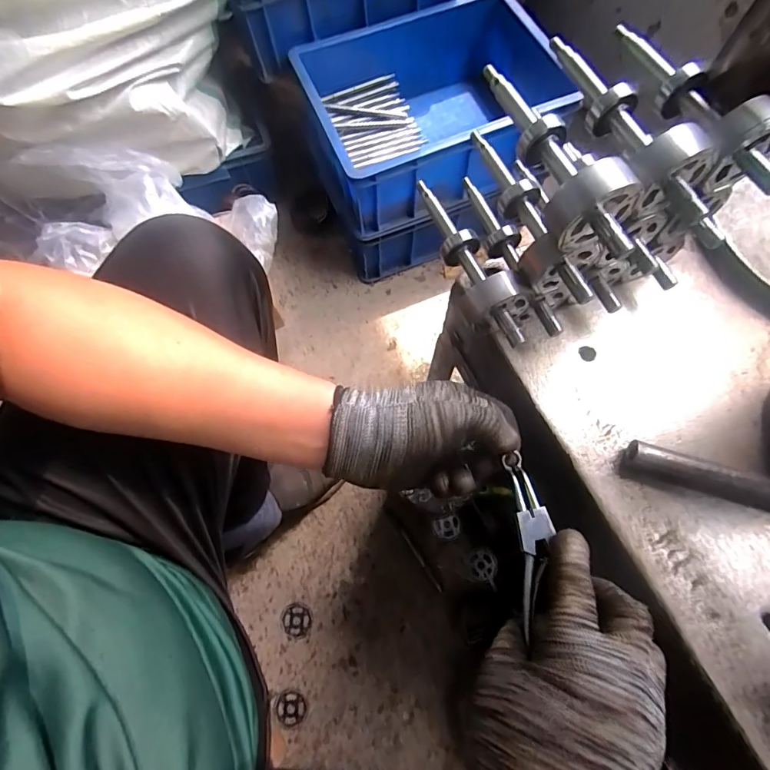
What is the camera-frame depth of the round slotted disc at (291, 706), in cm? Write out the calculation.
Edge pixels: (290, 689), (290, 728)
Real size parallel to the image plane ≈ 5.8 cm
Size in pixels = 728 − 689 = 39 px
Focal length ≈ 460 px
Depth = focal length × real size / size in pixels = 460 × 5.8 / 39 = 68.4 cm
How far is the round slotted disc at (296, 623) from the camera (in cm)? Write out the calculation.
Edge pixels: (296, 602), (296, 639)
Real size parallel to the image plane ≈ 5.9 cm
Size in pixels = 639 − 602 = 37 px
Depth = focal length × real size / size in pixels = 460 × 5.9 / 37 = 73.4 cm
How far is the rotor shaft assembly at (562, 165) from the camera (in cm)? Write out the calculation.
Edge pixels: (488, 83), (648, 253)
Real size parallel to the image plane ≈ 14.3 cm
Size in pixels = √((648 − 488)² + (253 − 83)²) = 233 px
Depth = focal length × real size / size in pixels = 460 × 14.3 / 233 = 28.2 cm
